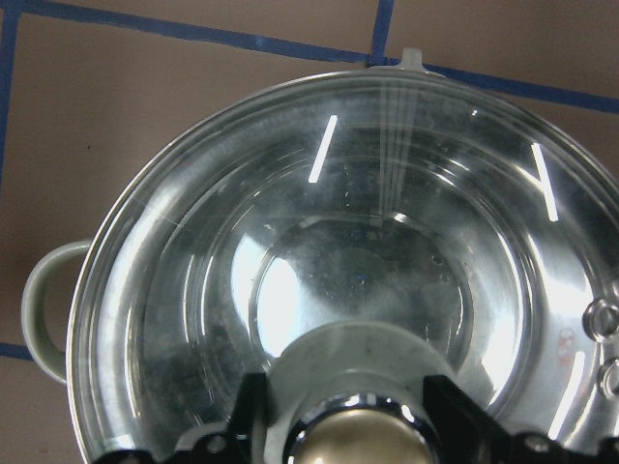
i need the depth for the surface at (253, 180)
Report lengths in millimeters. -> ~211 millimeters
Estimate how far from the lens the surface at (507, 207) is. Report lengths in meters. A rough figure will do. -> ~0.21 meters
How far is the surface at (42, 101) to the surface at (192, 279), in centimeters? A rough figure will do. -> ~19 centimeters
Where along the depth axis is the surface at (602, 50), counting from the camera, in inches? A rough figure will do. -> ~12 inches
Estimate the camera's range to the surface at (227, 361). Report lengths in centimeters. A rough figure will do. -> ~23 centimeters
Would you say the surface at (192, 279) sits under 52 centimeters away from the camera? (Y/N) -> Y
